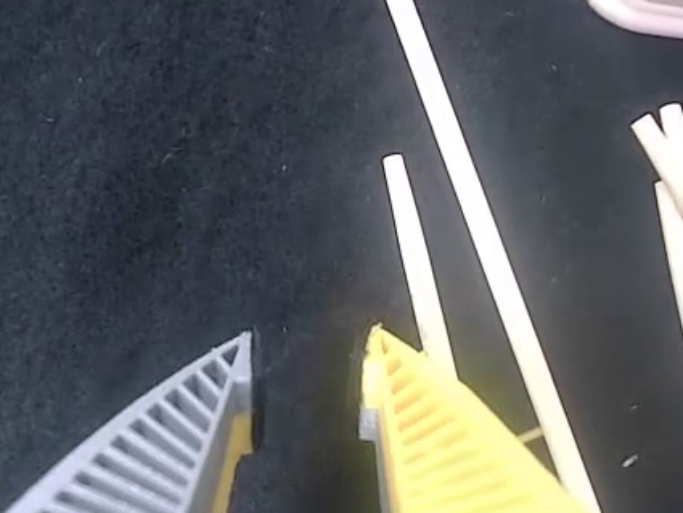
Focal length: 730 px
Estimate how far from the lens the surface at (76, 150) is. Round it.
It's 16 centimetres away.

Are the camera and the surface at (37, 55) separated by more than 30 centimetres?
no

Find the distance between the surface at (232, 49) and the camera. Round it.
Around 17 centimetres.

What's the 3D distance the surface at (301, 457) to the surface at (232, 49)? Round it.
Approximately 9 centimetres.

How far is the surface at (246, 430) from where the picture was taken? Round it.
Around 13 centimetres.

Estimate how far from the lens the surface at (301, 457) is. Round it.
15 centimetres, roughly.

